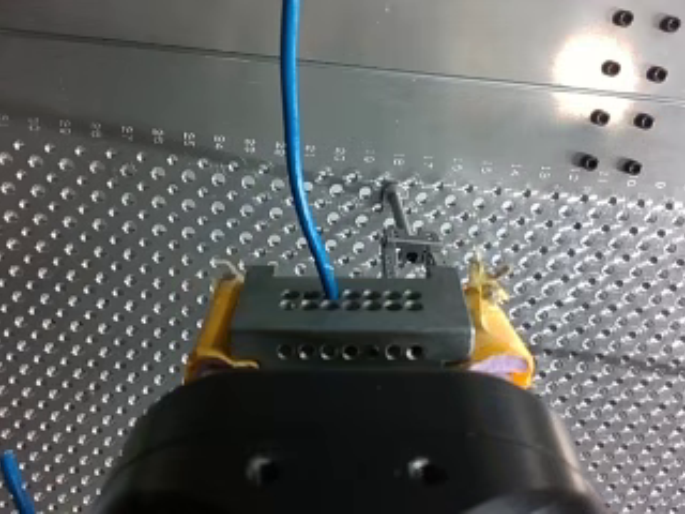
(1) what's the real distance the spot at [135, 382] to the spot at [521, 26]
(A) 18.8 centimeters
(B) 144.4 centimeters
(C) 37.1 centimeters
(D) 73.2 centimeters
Solution: (C)
(2) Say how far the spot at [234, 260] is from the spot at [576, 28].
(A) 6.5 centimeters
(B) 13.3 centimeters
(C) 27.2 centimeters
Solution: (C)
(3) In the actual world, the spot at [69, 418] is how far from the spot at [63, 138]?
(A) 22.0 centimeters
(B) 14.9 centimeters
(C) 32.5 centimeters
Solution: (A)
(4) Checking: how far is the spot at [69, 418] from my camera right now?
(A) 30.2 centimeters
(B) 83.4 centimeters
(C) 50.2 centimeters
(D) 18.2 centimeters
Solution: (C)
